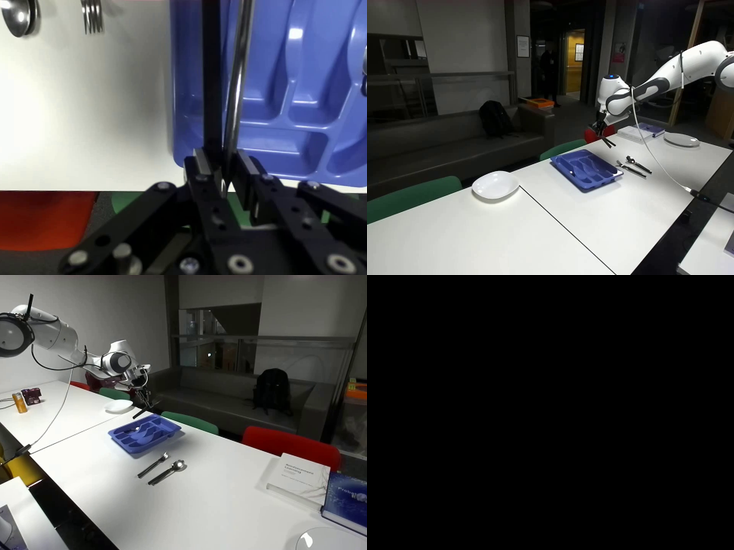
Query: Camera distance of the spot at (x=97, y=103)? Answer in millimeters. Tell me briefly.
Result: It's about 418 mm away.
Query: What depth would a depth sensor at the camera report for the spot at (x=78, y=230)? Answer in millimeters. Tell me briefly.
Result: Roughly 662 mm from the viewpoint.
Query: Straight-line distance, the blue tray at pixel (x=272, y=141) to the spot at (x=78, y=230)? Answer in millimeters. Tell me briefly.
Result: ~535 mm
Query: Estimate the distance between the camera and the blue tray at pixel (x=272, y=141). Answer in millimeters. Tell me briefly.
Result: I'd say 412 mm.
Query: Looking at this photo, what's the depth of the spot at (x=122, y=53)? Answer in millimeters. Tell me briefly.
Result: Looks like 364 mm.
